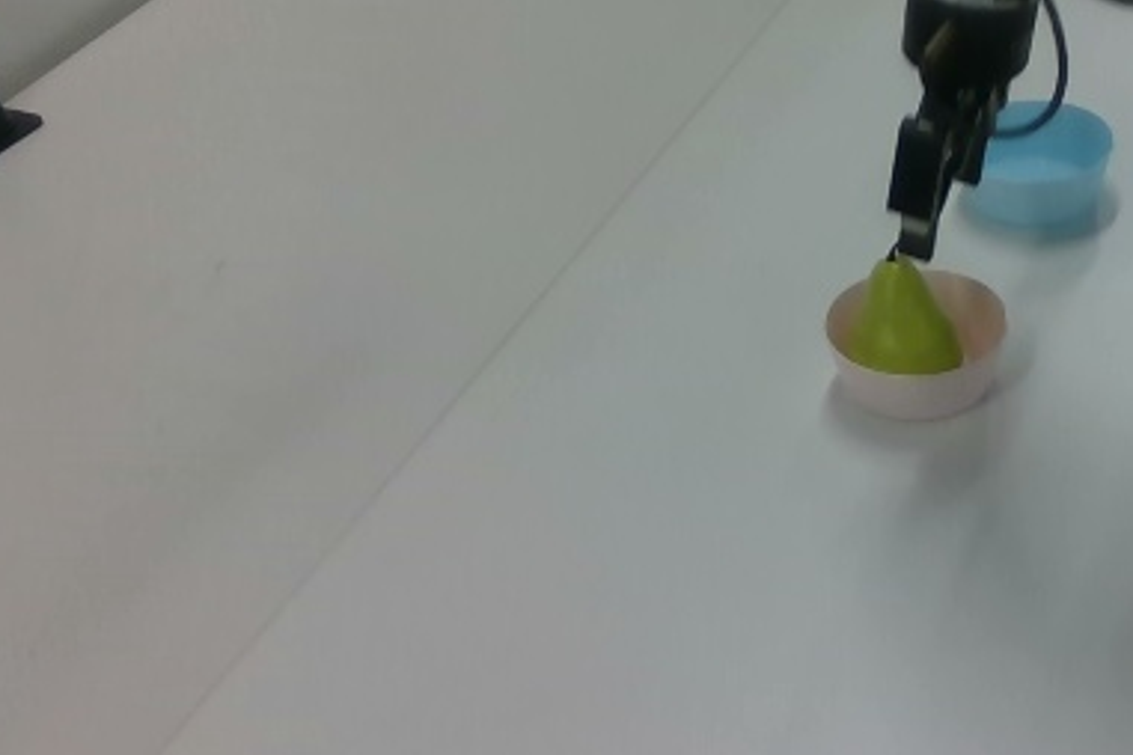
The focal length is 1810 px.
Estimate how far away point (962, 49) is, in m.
1.004
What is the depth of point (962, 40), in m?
1.001
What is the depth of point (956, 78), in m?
1.016
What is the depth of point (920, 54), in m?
1.020
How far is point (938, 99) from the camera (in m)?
1.028
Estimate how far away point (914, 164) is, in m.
1.018
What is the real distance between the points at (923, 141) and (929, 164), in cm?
1.4
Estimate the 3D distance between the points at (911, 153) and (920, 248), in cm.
7.1
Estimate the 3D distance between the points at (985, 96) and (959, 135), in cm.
3.6
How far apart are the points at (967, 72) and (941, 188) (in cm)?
7.2
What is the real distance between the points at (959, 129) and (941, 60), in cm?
4.8
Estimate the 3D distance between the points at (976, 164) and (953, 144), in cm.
8.9
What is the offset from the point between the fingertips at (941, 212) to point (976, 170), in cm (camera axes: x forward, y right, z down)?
2.5, 2.4, -2.8
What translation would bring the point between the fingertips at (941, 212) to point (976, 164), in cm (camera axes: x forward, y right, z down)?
2.3, 2.4, -3.1
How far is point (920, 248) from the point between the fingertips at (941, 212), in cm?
5.8
